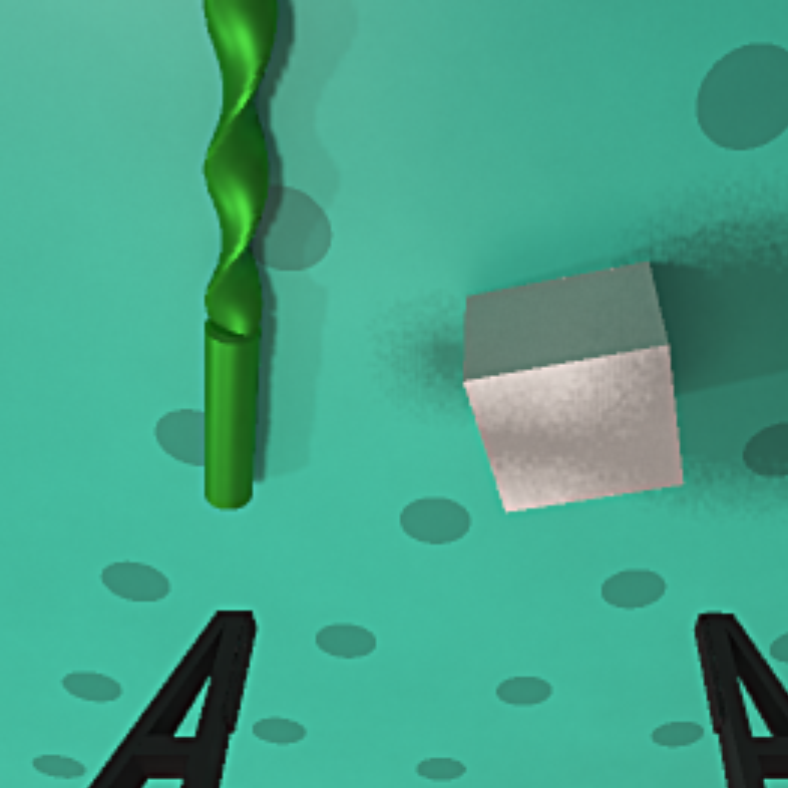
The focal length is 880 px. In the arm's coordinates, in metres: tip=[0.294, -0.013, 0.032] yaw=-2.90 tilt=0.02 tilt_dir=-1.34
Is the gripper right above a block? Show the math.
Block: at (572, 386)
Where the gripper would land: (479, 418)
Error right in the image: about 0.016 m
Error up in the image: about 0.007 m
Image right, in the arm's axes = (cos(yaw), sin(yaw)) = (cos(-2.90), sin(-2.90)) = (-0.971, -0.239)
Image up, in the arm's axes = (-sin(yaw), cos(yaw)) = (0.239, -0.971)
Move = error right * image right + error up * image up = 0.016 * (-0.971, -0.239) + 0.007 * (0.239, -0.971) = (-0.014, -0.011) m
Target = tip + move = (0.294, -0.013) + (-0.014, -0.011) = (0.280, -0.024) m
Distance to move = sqrt((-0.014)^2 + (-0.011)^2) = 0.018 m
Lined up (within 0.02 m)? 0.018 < 0.02, so yes
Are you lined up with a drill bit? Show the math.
Drill bit: at (239, 206)
Where the gripper would land: (479, 418)
Error right in the image: about -0.039 m
Error up in the image: about 0.030 m
Image right, in the arm's axes = (cos(yaw), sin(yaw)) = (cos(-2.90), sin(-2.90)) = (-0.971, -0.239)
Image up, in the arm's axes = (-sin(yaw), cos(yaw)) = (0.239, -0.971)
Move = error right * image right + error up * image up = -0.039 * (-0.971, -0.239) + 0.030 * (0.239, -0.971) = (0.045, -0.020) m
Target = tip + move = (0.294, -0.013) + (0.045, -0.020) = (0.339, -0.033) m
Distance to move = sqrt(0.045^2 + (-0.020)^2) = 0.049 m
Lined up (within 0.02 m)? 0.049 >= 0.02, so no
